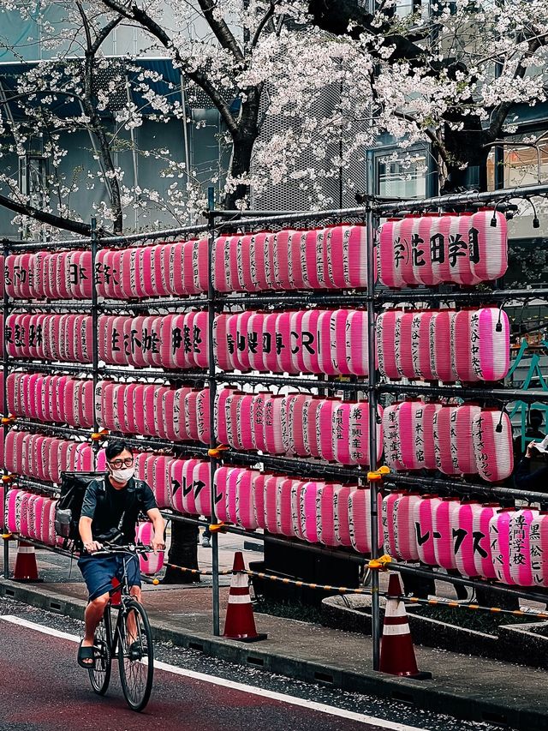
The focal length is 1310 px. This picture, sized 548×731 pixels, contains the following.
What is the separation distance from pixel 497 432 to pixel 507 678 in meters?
2.14

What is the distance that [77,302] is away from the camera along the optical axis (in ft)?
58.0

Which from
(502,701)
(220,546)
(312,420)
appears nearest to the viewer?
(502,701)

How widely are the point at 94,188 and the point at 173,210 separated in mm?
4849

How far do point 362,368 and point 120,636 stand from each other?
9.88ft

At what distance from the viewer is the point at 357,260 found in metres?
11.1

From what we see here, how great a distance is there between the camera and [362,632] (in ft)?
42.1

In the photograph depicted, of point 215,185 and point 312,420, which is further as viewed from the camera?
point 215,185

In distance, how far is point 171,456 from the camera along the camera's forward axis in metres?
14.0

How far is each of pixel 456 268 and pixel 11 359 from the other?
28.8ft

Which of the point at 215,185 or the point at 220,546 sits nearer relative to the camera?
the point at 220,546

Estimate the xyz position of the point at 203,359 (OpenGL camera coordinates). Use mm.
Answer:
(-722, 61, -13352)

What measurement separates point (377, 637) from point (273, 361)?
2.78m

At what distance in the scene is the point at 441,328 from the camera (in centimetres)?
1020

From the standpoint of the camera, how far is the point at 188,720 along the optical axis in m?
9.62

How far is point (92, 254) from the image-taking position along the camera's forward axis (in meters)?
15.2

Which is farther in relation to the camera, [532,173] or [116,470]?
[532,173]

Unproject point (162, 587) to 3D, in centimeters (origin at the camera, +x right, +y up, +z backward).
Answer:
(-139, -276, -1623)

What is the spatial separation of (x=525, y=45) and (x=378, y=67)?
286 inches

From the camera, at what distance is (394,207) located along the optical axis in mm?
10727

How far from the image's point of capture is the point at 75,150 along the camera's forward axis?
34312 mm

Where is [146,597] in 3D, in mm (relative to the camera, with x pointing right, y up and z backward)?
(-1496, -2729, -15359)

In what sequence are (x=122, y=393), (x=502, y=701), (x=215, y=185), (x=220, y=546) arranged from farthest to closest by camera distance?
(x=215, y=185)
(x=220, y=546)
(x=122, y=393)
(x=502, y=701)
